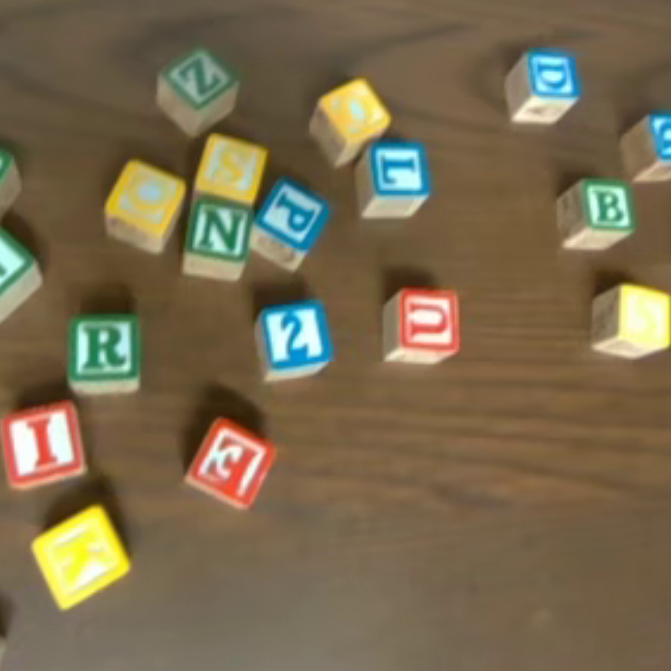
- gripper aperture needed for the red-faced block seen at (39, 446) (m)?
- Around 0.030 metres across.
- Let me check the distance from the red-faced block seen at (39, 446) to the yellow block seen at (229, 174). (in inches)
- Roughly 6.0 inches in a straight line.
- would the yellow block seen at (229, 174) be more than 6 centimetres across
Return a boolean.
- false
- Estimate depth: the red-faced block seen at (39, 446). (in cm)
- 32.3 centimetres from the camera.
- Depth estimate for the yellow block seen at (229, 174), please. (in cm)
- It's about 38.1 centimetres away.
